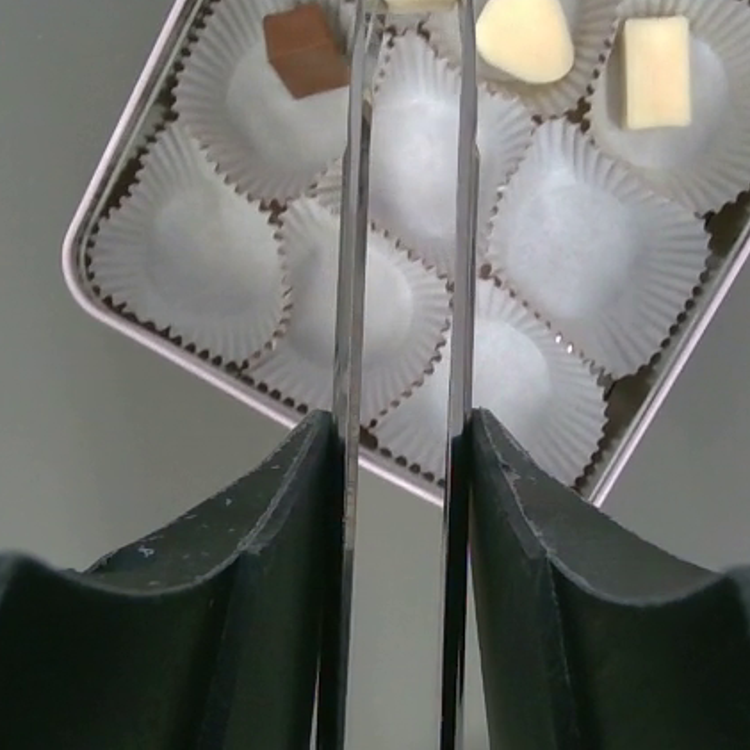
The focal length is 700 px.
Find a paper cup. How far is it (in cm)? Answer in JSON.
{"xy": [603, 255], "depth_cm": 25.0}
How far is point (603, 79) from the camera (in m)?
0.23
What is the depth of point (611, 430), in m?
0.23
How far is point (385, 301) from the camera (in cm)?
25.7
